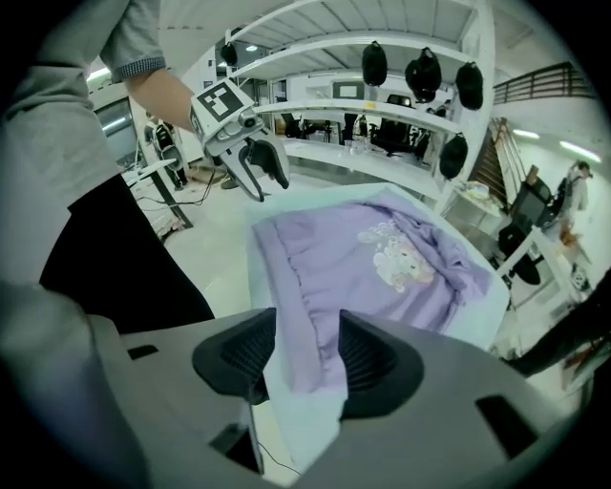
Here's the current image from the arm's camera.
From where the camera stands, is the surface at (249, 157) or the surface at (351, 337) closer?
the surface at (351, 337)

Please determine how far apart the surface at (304, 110) and the surface at (245, 169) are.
approximately 1702 mm

Can you tell how far the surface at (392, 314) is from the camera?
approximately 192 mm

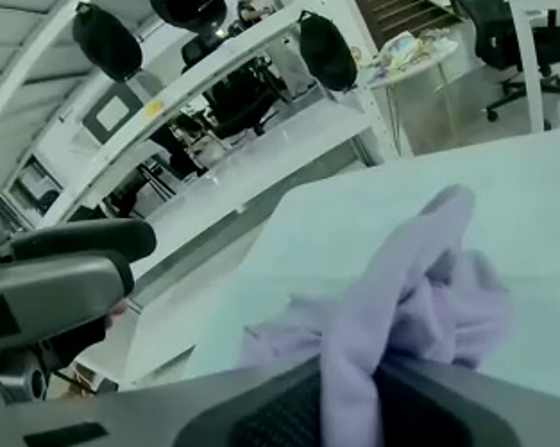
From where the camera stands, is the surface at (288, 120) or the surface at (492, 195) closer?
the surface at (492, 195)

Please determine how far apart the surface at (238, 360) and the surface at (455, 170) are.
approximately 423 mm

Can you tell how far the surface at (254, 133) is from the camera?
approximately 2077 mm

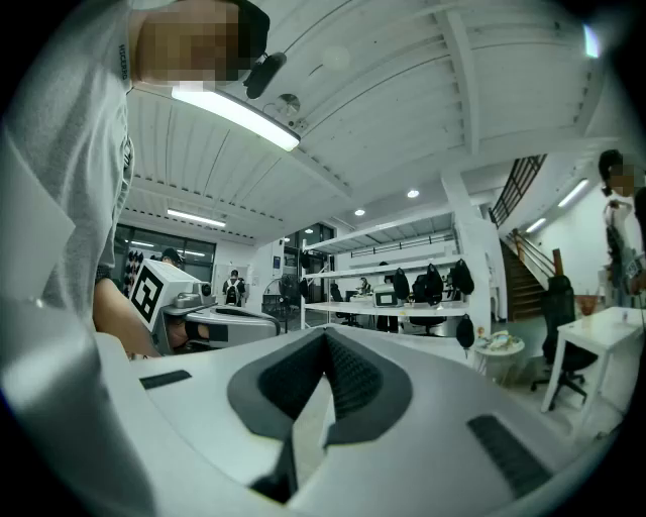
From where the camera stands, is the surface at (448, 213) or the surface at (259, 178) closer?
the surface at (448, 213)

Please determine how far apart the surface at (321, 205) and the surface at (448, 213) are.
approximately 2237 mm

Can you tell how far the surface at (310, 161) is from the camera?
approximately 1790 mm

